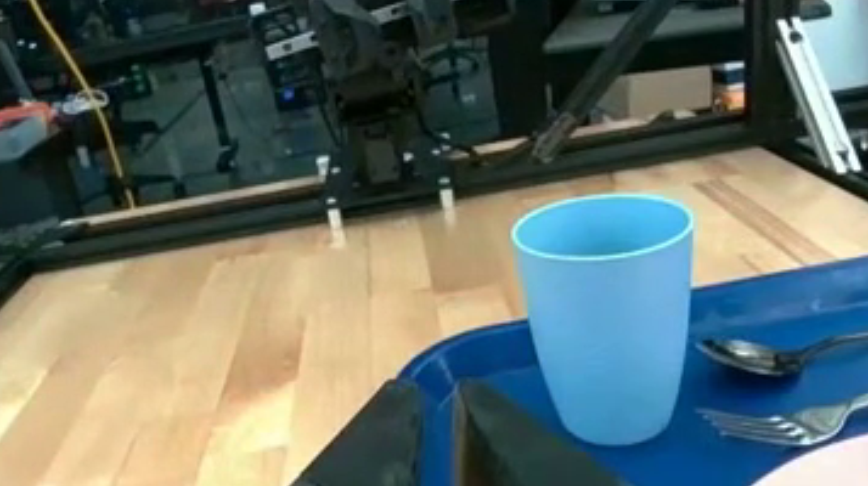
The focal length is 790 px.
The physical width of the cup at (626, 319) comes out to 2.7 inches.
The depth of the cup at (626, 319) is 13.0 inches.
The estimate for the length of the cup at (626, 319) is 4.6 inches.
